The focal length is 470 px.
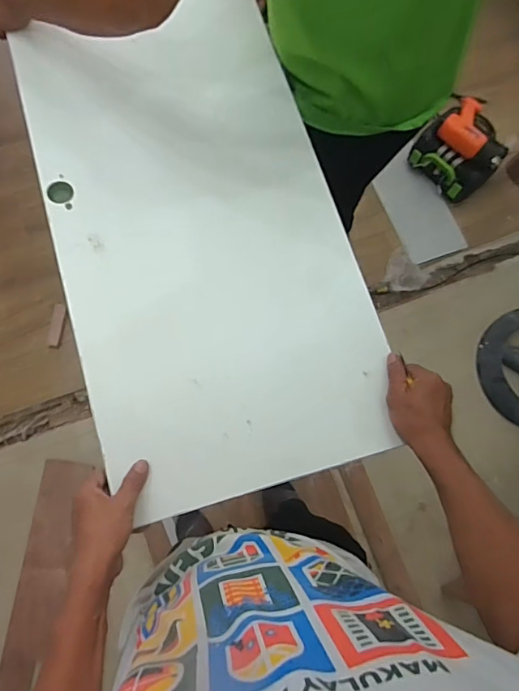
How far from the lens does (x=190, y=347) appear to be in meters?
0.60

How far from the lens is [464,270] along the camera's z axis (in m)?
1.75

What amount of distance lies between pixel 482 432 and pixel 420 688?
146.0cm

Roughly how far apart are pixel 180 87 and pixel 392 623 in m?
0.74

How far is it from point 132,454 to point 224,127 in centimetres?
49.6

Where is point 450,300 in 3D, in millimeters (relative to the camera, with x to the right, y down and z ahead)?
(668, -146, 1733)

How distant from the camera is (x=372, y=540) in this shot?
1366 millimetres

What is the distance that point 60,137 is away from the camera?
65.7 centimetres

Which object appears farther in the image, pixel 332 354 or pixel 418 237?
pixel 418 237

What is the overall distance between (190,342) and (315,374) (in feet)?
0.55

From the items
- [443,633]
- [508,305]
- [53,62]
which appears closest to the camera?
[443,633]

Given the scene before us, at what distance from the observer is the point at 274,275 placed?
65.7 centimetres

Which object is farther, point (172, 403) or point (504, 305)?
point (504, 305)

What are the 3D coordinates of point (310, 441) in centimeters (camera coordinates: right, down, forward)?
(6.2, 12.2, 58.1)

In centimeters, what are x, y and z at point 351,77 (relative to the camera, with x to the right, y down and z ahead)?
(12.8, -37.8, 72.2)

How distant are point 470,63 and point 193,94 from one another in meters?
1.75

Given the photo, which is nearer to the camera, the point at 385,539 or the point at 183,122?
the point at 183,122

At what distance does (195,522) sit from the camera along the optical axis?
53.52 inches

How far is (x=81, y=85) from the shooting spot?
692 millimetres

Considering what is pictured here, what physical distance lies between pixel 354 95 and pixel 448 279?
113.5 centimetres

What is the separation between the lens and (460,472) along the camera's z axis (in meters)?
0.52

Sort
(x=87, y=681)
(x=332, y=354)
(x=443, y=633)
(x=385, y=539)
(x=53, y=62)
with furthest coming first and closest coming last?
(x=385, y=539), (x=53, y=62), (x=332, y=354), (x=87, y=681), (x=443, y=633)

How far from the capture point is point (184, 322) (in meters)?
0.61
